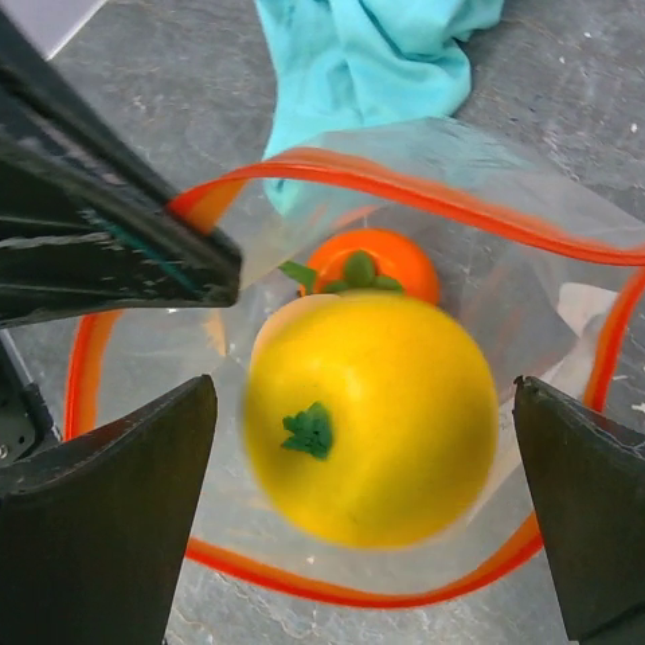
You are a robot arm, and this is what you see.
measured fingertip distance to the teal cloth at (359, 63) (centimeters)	30.4
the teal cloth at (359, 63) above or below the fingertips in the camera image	above
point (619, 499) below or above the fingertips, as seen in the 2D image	below
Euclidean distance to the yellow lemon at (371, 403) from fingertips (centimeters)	1.3
